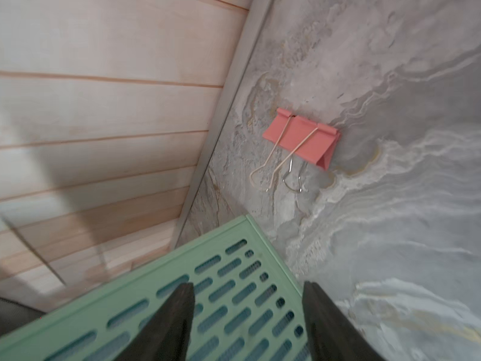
the mint-green file holder at column 214, row 306 from gripper fingertips: 82 mm
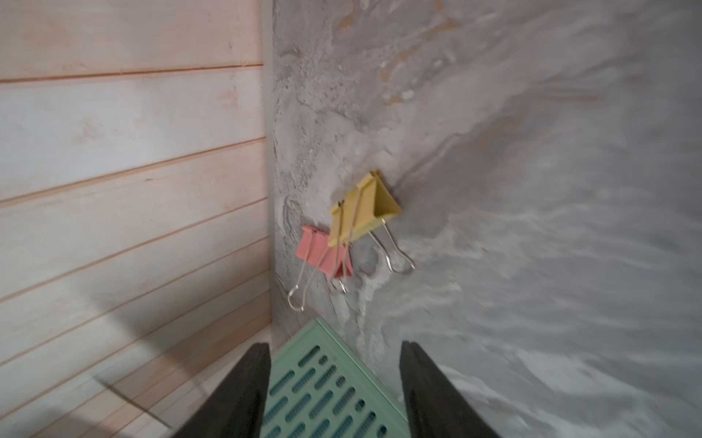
the yellow clip at column 365, row 208 from gripper fingertips: 67 mm
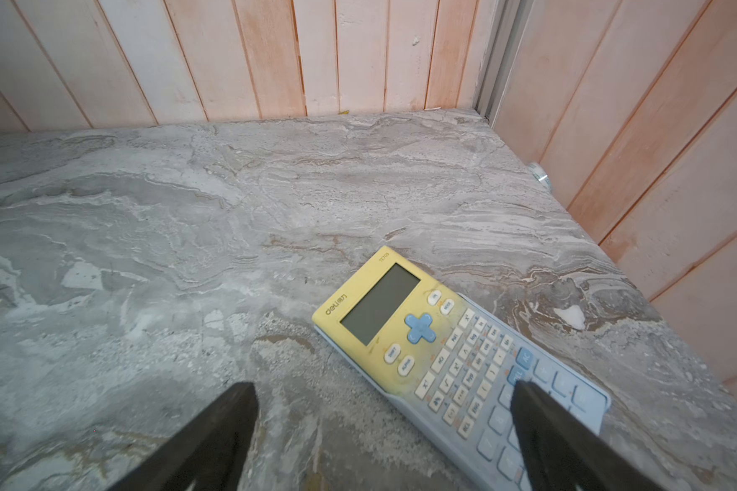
the calculator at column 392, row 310 from gripper fingertips: 94 mm
